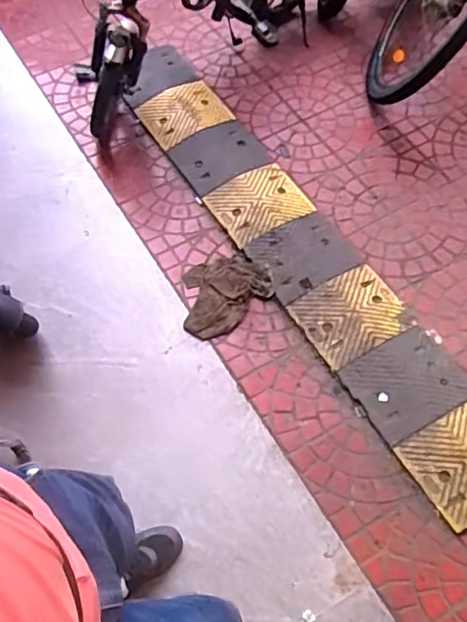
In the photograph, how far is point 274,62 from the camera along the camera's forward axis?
2.201 metres

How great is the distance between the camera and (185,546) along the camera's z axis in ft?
4.295

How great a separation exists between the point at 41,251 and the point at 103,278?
26.4 centimetres

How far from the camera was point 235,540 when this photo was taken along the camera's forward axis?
1.312 meters

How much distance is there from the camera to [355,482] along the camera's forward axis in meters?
1.387

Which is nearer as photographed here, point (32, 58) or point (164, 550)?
point (164, 550)

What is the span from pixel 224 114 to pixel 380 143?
56.3 centimetres

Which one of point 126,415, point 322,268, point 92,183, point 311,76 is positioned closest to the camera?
point 126,415

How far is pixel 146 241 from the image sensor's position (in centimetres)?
173.7

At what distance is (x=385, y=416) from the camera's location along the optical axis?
1.457 meters

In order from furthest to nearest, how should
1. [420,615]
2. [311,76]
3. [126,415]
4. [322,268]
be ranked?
[311,76]
[322,268]
[126,415]
[420,615]

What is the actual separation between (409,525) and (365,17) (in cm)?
200.9

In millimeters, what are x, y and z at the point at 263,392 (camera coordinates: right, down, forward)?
(77, 235, 1496)

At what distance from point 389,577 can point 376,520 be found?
5.19 inches

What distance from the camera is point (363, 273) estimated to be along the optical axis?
166.9 cm

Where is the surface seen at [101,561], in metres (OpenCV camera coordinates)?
(-0.154, 0.292, 0.587)

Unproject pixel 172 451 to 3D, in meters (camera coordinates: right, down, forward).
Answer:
(-0.171, 0.391, 1.433)

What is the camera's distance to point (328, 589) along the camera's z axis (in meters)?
1.261

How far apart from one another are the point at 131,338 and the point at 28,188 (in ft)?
2.424

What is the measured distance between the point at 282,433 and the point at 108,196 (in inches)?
38.91

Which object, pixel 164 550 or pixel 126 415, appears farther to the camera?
pixel 126 415

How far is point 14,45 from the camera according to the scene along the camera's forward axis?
225.7cm

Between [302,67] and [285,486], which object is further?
[302,67]
